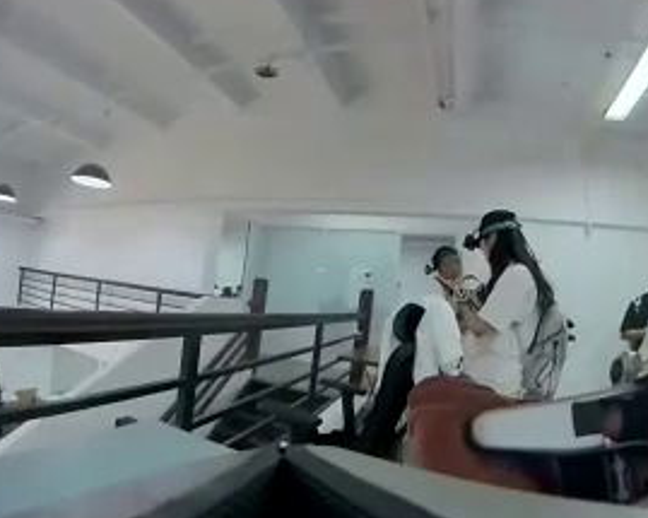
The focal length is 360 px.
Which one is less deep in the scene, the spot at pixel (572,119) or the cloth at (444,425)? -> the cloth at (444,425)
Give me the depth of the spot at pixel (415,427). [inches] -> 8.9 in
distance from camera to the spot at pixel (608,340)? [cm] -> 336.5 cm
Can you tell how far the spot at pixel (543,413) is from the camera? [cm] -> 18.9 cm
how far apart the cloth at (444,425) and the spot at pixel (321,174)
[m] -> 4.428 m
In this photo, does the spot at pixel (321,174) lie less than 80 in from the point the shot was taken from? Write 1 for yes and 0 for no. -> 0
